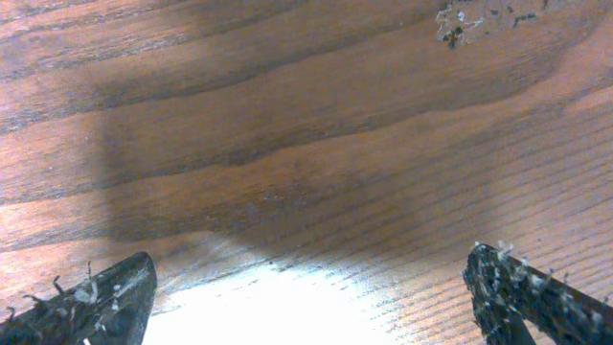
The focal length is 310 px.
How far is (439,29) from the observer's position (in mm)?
110

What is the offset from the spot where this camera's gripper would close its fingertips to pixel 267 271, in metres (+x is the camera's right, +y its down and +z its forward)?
(-0.013, 0.001, 0.016)

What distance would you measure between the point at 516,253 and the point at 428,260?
0.120ft

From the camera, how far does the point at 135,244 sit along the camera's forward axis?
0.344 feet

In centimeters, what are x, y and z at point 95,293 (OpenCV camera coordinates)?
(-4.7, 2.8, 7.0)

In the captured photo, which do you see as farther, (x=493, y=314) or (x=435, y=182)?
(x=435, y=182)

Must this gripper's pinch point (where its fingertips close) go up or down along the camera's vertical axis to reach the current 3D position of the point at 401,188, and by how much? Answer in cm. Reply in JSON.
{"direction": "up", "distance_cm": 2.9}

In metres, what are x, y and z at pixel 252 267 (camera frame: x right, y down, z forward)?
(-0.018, 0.034, 0.110)

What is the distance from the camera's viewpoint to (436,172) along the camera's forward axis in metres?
0.114

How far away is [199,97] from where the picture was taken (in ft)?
0.338

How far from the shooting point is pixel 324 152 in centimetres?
10.9

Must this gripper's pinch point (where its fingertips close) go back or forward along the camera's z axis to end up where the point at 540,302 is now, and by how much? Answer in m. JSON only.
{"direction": "back", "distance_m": 0.029}

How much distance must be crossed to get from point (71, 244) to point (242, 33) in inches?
3.57

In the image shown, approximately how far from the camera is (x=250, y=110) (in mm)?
105

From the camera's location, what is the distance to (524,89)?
0.115m

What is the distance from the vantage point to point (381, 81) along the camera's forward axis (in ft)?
0.358

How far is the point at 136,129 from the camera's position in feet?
0.334

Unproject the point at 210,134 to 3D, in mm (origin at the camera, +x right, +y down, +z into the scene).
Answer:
(-31, -12, 104)

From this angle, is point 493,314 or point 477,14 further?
point 477,14

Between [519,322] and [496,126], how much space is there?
0.068 meters

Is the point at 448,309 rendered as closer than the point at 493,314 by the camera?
No

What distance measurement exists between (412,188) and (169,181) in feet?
0.281

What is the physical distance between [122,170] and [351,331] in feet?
0.326

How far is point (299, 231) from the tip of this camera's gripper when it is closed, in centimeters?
2.1
